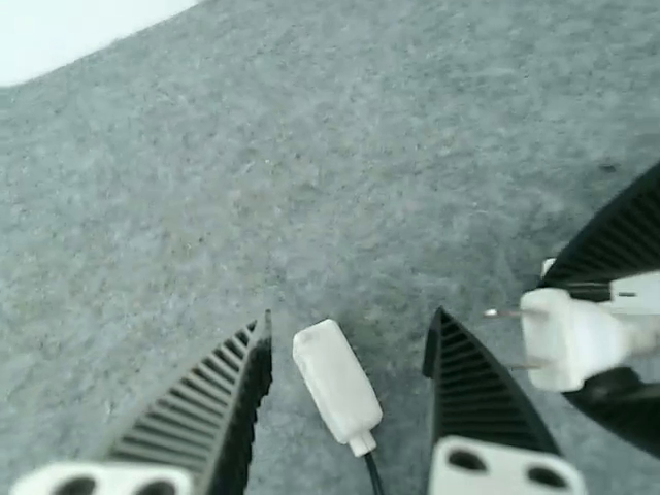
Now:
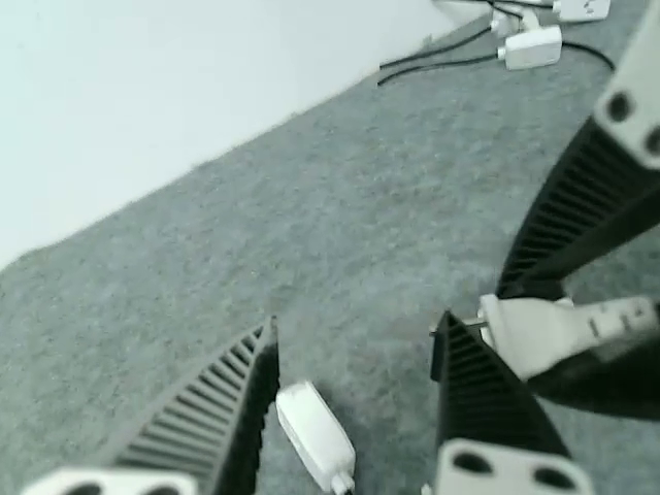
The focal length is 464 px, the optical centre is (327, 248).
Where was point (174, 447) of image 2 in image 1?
on the gripper
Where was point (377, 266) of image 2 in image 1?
[422, 177]
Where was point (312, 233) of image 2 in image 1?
[344, 119]
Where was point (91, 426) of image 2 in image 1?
[76, 321]
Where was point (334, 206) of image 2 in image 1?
[374, 86]
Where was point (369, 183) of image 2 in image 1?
[422, 58]
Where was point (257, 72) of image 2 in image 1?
out of view
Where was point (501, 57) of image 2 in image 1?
out of view
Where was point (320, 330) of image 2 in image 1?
[345, 249]
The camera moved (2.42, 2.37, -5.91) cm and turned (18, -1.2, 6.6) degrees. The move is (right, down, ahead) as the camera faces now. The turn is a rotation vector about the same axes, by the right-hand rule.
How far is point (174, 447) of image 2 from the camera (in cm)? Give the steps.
Same point in image 1: it moves with the camera, so can't triangulate
Depth ≈ 8.1 cm
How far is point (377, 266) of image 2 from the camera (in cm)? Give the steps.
Same point in image 1: (422, 177)
Lens distortion: small
Corrected for the turn = (422, 177) rotated by (-18, 1.2, -6.6) degrees = (432, 313)
Parallax in x = 432 − 377 = 55 px
Pixels from centre = 432 − 327 = 105 px
Depth = (focal length × move right − pixels from centre × move ahead) ÷ parallax = (464 × 2.42 − 105 × (-5.91)) ÷ 55 = (1122.88 − (-620.55)) ÷ 55 = 1743.43 ÷ 55 = 31.7 cm
